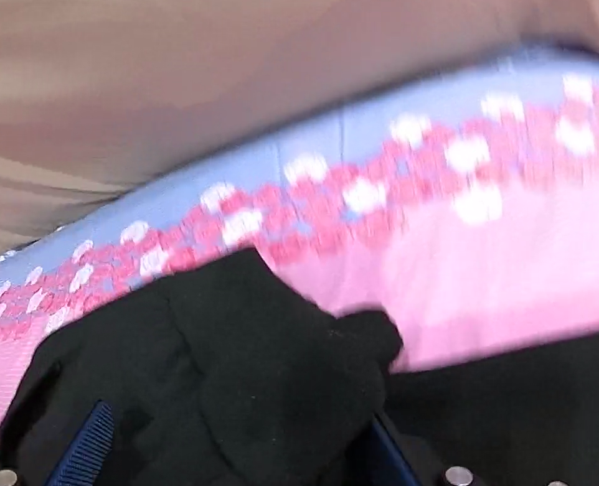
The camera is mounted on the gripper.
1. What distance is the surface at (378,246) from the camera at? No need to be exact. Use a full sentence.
The surface at (378,246) lies at roughly 10 inches from the camera.
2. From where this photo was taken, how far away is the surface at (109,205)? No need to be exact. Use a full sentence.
Relative to the camera, the surface at (109,205) sits at a depth of 19 inches.
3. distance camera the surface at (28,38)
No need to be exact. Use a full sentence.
The surface at (28,38) appears at a camera distance of 10 inches.
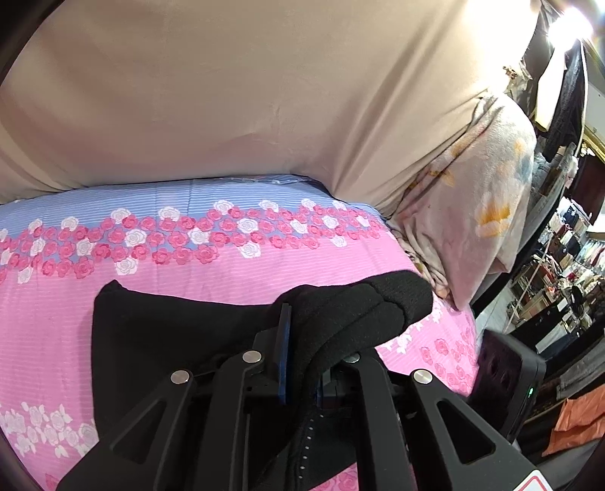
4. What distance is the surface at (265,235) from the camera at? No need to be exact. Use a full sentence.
The surface at (265,235) lies at roughly 16 inches from the camera.
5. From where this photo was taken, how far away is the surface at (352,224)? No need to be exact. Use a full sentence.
Relative to the camera, the surface at (352,224) sits at a depth of 21 inches.
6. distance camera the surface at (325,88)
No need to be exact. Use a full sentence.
The surface at (325,88) appears at a camera distance of 13 inches.
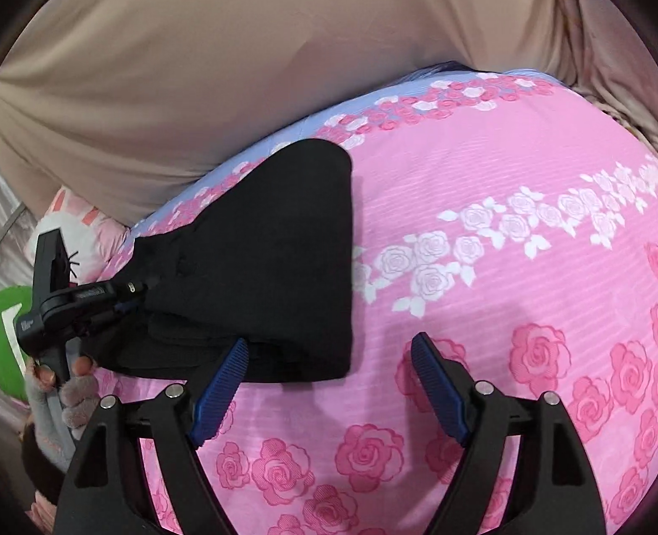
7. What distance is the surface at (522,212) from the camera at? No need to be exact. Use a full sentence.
The surface at (522,212) lies at roughly 6 inches from the camera.
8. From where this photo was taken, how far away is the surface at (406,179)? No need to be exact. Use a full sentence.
Relative to the camera, the surface at (406,179) sits at a depth of 9 inches.
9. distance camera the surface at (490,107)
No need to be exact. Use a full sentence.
The surface at (490,107) appears at a camera distance of 10 inches.
